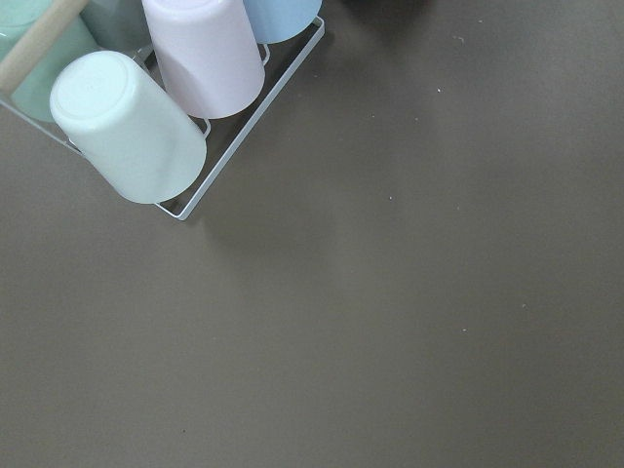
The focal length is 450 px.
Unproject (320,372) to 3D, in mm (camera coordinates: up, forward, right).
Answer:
(-115, 383, 7)

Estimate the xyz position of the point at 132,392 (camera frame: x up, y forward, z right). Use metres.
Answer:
(-0.134, 0.388, -0.154)

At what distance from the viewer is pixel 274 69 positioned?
0.43 metres

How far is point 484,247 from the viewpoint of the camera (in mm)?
392

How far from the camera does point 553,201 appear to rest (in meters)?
0.40

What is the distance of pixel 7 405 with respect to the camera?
392 millimetres

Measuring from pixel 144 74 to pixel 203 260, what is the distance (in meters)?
0.18

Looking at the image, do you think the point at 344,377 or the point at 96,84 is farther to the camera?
the point at 344,377

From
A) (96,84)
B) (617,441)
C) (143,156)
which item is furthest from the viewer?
(617,441)

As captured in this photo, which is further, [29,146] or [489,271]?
[29,146]

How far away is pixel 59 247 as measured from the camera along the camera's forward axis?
0.41 meters

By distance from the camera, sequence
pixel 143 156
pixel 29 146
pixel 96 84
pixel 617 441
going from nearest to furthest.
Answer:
pixel 96 84, pixel 143 156, pixel 617 441, pixel 29 146

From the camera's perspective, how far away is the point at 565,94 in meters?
0.41

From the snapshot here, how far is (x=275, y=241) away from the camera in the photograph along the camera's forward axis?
40.3 centimetres

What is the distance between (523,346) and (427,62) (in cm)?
26.6

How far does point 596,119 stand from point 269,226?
30.8 centimetres

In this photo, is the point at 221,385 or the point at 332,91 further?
the point at 332,91

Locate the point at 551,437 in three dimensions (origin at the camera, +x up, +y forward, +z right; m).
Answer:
(-0.162, 0.365, 0.193)

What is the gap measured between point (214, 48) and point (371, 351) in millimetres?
262

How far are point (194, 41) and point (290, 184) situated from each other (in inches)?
6.34

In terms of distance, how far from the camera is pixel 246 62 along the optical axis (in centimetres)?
30.9

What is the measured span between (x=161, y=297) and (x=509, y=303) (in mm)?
300

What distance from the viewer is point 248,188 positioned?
412 millimetres
